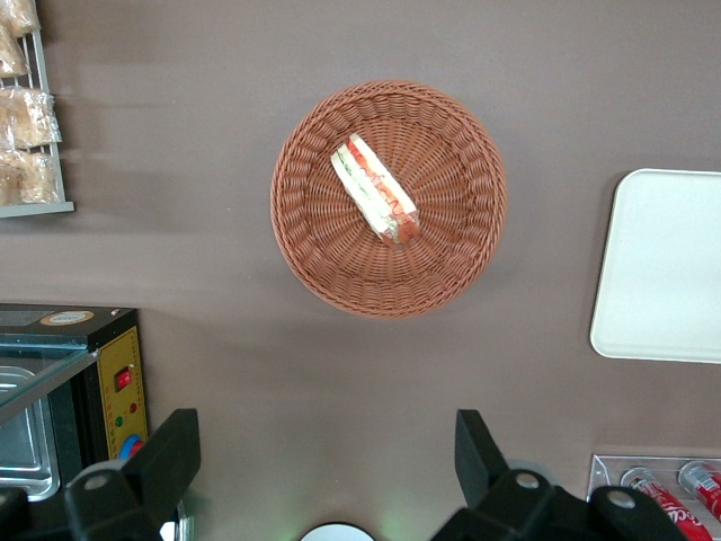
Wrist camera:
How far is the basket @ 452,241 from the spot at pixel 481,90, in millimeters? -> About 198 mm, straight-line.
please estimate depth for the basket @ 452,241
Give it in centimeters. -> Looks like 59.5 cm.
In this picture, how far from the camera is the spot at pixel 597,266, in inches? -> Looks like 24.0 in.
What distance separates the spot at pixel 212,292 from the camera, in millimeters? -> It's about 636 mm away.
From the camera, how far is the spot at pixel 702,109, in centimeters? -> Roughly 56.0 cm from the viewpoint.
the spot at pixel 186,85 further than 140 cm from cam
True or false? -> false
